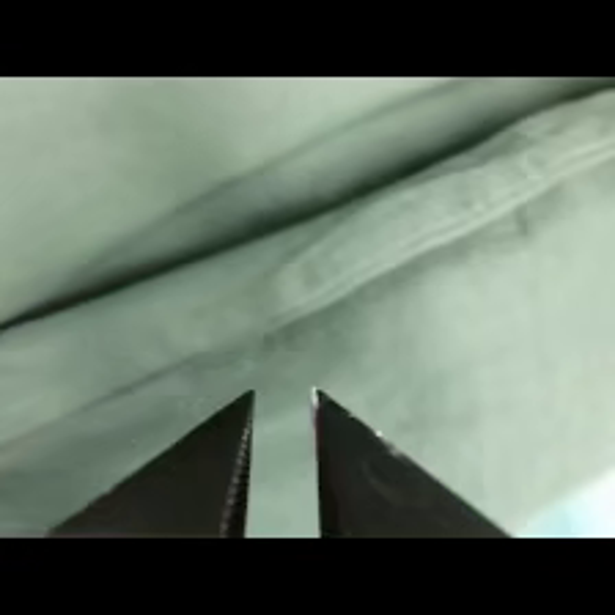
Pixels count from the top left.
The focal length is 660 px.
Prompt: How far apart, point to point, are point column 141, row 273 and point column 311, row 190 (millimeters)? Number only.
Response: 57

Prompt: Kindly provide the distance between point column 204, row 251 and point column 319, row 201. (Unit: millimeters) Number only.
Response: 39

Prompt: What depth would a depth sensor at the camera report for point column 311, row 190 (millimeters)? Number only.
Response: 202

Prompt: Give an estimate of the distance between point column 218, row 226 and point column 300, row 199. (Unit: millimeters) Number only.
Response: 27

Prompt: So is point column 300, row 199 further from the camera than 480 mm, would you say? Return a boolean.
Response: false

